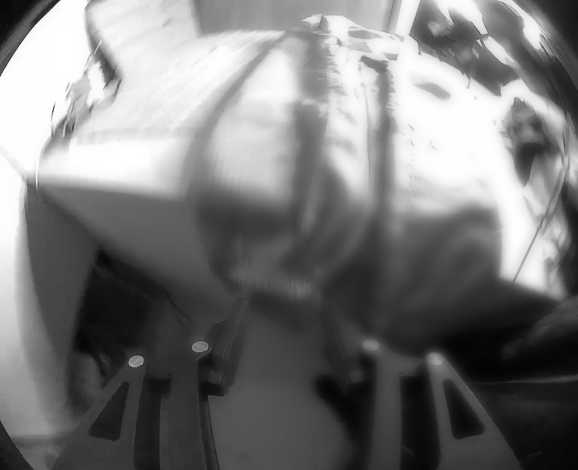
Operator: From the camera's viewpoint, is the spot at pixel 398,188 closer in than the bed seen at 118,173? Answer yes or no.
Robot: yes
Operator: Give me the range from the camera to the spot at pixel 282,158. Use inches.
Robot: roughly 5.8 inches
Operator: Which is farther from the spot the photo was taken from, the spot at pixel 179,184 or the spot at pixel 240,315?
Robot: the spot at pixel 179,184
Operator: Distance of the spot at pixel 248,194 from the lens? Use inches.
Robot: roughly 5.4 inches
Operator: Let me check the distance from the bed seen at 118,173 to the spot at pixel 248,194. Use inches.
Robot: roughly 6.9 inches
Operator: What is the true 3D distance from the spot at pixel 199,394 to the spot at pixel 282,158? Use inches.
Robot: roughly 5.6 inches
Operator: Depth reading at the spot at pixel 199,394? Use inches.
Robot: roughly 2.0 inches
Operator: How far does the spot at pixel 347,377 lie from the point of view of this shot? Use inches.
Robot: roughly 2.6 inches
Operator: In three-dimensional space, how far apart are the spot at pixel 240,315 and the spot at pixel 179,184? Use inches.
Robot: roughly 5.2 inches
